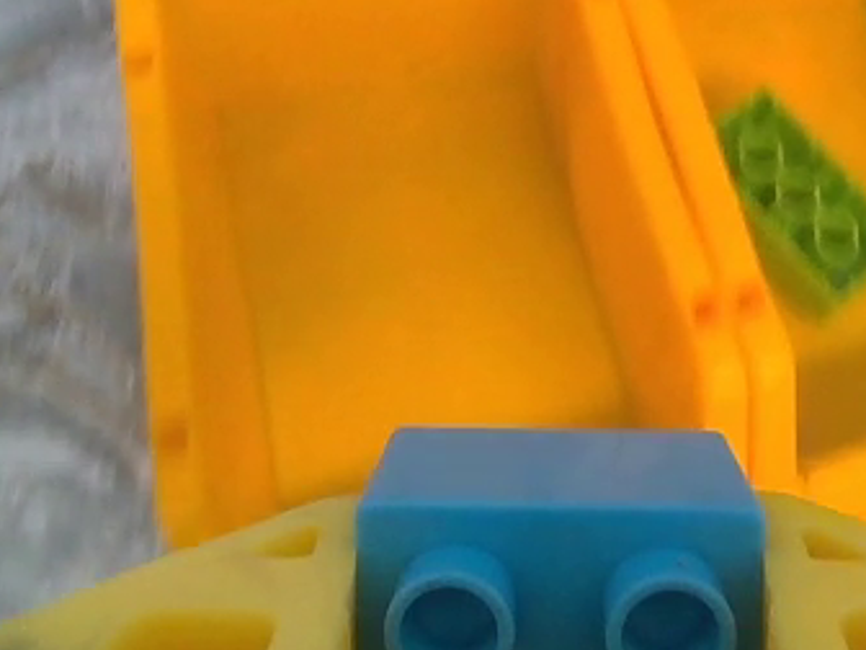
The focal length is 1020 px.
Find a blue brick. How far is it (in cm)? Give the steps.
Location: (560, 586)
Edges: (356, 611), (761, 611)
Size in the image = 761 - 356 = 405 px
Actual size ~ 2.9 cm
Distance = focal length * actual size / size in the image = 1020 * 2.9 / 405 = 7.3 cm
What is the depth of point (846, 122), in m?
0.328
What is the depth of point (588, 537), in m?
0.071
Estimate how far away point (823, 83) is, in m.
0.333
